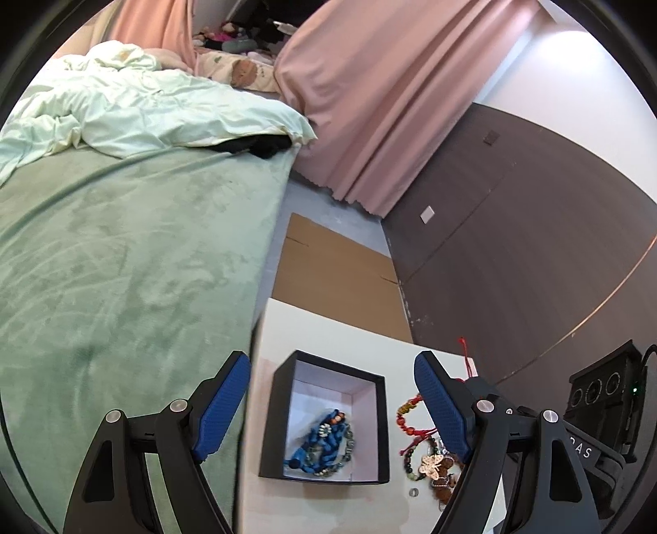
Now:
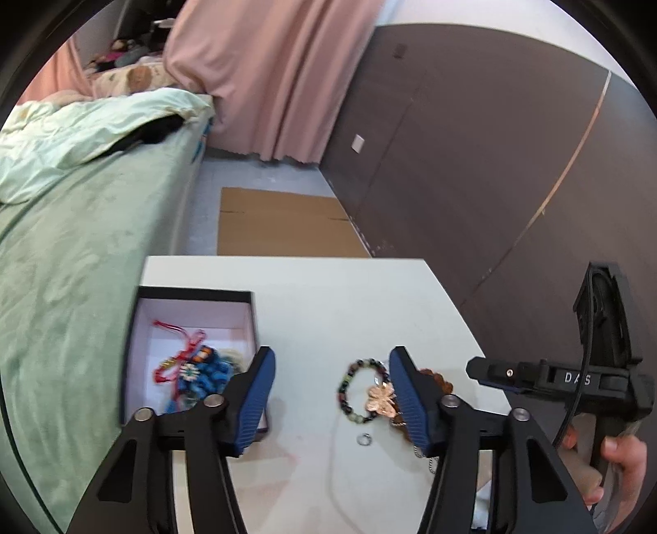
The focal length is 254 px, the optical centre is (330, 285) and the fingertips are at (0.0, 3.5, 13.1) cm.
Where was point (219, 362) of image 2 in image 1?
[341, 423]
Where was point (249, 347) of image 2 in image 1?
[367, 417]
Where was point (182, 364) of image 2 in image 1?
[322, 424]
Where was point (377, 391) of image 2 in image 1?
[428, 460]
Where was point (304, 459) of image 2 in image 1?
[376, 501]
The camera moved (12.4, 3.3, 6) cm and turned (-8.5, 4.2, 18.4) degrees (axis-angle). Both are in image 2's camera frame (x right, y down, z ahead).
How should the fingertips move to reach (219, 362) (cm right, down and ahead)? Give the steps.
Match in image 1: (341, 423)
Lens distortion: too large to triangulate
Depth by eye ≈ 18.9 cm
Right of the camera ≈ -9.2 cm
Down from the camera ≈ 6.3 cm
From the fingertips = (right, down, depth) - fingertips = (-9.2, 6.3, 18.9) - (0.0, 3.5, 13.1) = (-9.2, 2.8, 5.8) cm
Would closing now pinch that exact spot? no
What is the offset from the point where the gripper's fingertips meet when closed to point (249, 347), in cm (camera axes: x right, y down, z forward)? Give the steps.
Match in image 1: (367, 417)
Lens distortion: too large to triangulate
Depth by eye ≈ 21.4 cm
Right of the camera ≈ -7.3 cm
Down from the camera ≈ 5.5 cm
From the fingertips = (right, down, depth) - fingertips = (-7.3, 5.5, 21.4) - (0.0, 3.5, 13.1) = (-7.3, 2.0, 8.3) cm
Would closing now pinch that exact spot? no
